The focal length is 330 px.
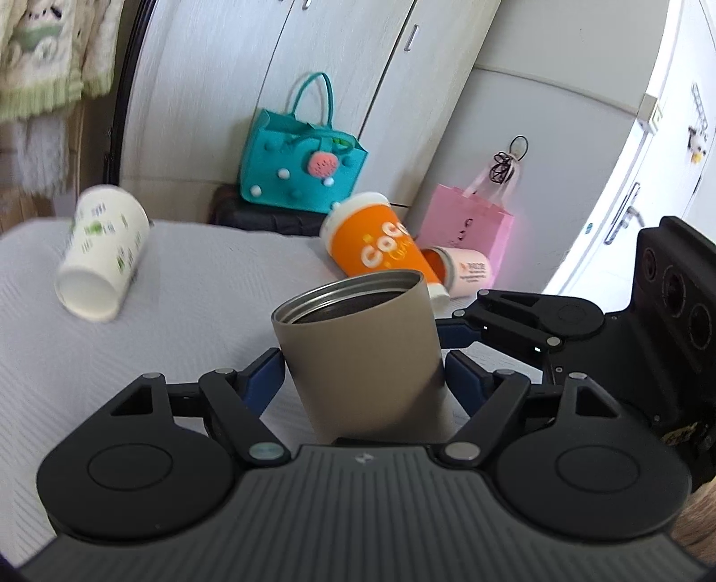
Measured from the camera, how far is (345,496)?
4.6 cm

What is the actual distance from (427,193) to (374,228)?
3.300ft

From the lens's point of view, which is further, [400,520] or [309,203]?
[309,203]

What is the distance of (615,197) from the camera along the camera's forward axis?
711mm

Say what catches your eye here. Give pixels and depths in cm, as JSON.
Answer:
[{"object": "pale textured cover", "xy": [187, 313], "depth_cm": 22.9}, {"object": "orange cup", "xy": [381, 246], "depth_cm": 31.3}, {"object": "pink cup", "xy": [466, 269], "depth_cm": 37.8}, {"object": "white paper cup", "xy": [104, 255], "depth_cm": 16.9}]

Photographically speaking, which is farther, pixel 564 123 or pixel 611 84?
pixel 564 123

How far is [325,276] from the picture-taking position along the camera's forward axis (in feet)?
1.138

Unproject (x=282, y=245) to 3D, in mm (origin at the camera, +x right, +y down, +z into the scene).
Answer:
(-89, -34, 366)

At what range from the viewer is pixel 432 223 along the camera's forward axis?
43.75 inches

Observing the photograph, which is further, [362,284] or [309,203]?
[309,203]

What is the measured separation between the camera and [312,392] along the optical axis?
0.126m

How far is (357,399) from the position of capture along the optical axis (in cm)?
11.9

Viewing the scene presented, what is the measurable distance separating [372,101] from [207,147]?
0.526 m

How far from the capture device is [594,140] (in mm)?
693

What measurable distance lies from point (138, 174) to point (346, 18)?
72.3cm

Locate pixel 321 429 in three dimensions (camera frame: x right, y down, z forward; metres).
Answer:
(-0.017, 0.065, 0.130)

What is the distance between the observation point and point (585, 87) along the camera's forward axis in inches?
27.30

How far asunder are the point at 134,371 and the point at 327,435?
13.6 cm
